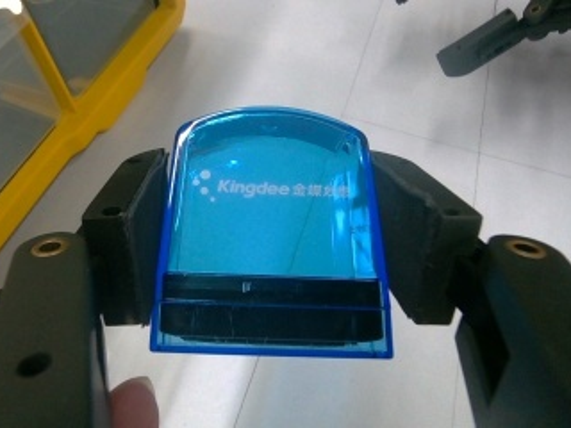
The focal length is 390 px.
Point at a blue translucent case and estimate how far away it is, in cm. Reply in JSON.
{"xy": [273, 289], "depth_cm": 7.7}
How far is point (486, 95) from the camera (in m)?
0.280
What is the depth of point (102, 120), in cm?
25.5
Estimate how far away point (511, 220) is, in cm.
22.9
